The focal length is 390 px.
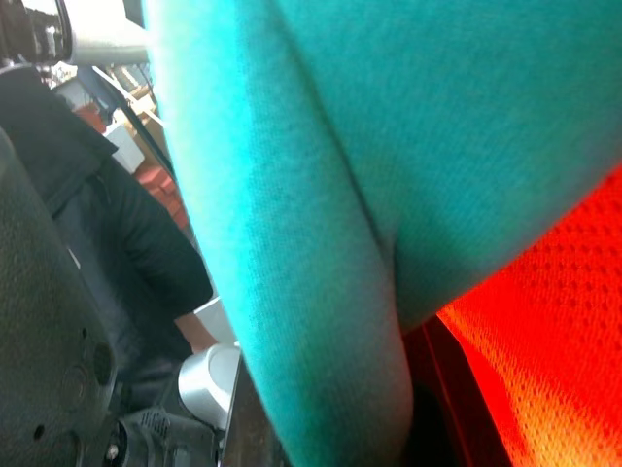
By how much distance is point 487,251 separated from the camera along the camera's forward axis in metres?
0.06

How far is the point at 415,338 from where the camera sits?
6.8cm

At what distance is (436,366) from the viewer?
6.4 cm

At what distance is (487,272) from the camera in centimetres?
5.9

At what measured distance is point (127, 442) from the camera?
228 mm

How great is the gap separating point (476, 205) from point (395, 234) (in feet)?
0.04

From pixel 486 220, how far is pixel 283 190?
0.03 metres

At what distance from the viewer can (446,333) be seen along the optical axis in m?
0.07

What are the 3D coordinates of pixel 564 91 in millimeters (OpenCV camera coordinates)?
(34, -18, 49)

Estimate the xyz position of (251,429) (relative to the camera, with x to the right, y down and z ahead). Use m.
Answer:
(-0.009, 0.031, 0.059)

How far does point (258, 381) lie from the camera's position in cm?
5.7

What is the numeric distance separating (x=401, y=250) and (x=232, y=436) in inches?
1.55

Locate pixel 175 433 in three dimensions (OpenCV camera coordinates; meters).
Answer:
(-0.101, 0.155, 0.293)

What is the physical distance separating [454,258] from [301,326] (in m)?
0.03

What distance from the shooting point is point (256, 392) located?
0.206 ft

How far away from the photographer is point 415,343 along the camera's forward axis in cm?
6.7

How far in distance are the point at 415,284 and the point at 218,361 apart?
0.36 metres
